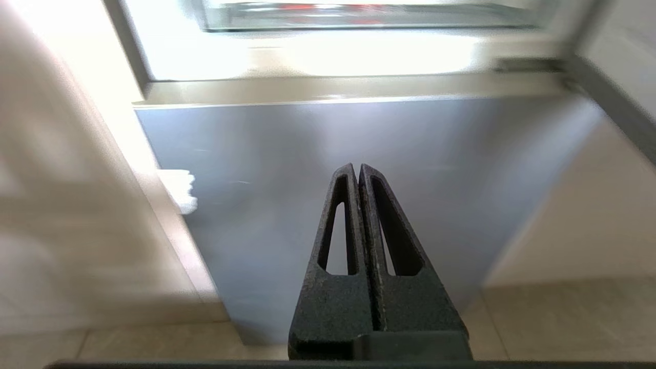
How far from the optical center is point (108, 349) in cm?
94.2

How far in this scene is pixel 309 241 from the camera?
0.630m

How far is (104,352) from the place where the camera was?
93.2 centimetres

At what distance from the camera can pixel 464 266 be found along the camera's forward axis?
2.582 ft

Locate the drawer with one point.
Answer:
(359, 18)

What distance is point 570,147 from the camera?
53.3 cm
